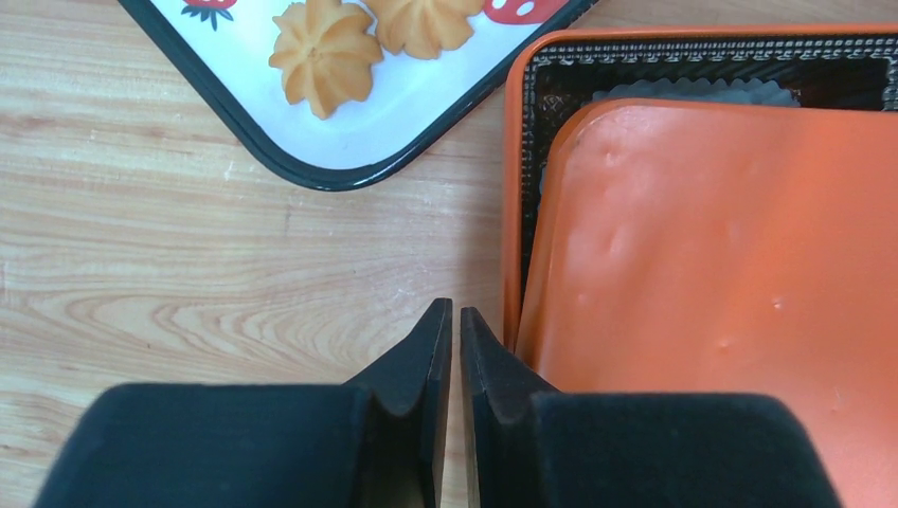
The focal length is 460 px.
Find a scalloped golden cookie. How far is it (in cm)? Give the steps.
Location: (325, 55)
Edges: (282, 73), (367, 33)
Apparent size = sqrt((367 - 282)^2 + (73 - 33)^2) = 94 px
Actual size ≈ 3.6 cm
Depth = focal length * actual size / apparent size = 460 * 3.6 / 94 = 17.6 cm
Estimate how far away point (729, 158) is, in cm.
14.2
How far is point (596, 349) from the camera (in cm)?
15.1
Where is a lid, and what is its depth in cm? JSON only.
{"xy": [712, 286], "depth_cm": 14.8}
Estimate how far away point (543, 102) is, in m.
0.160
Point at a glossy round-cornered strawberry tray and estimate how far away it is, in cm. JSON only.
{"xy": [335, 147], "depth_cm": 17.7}
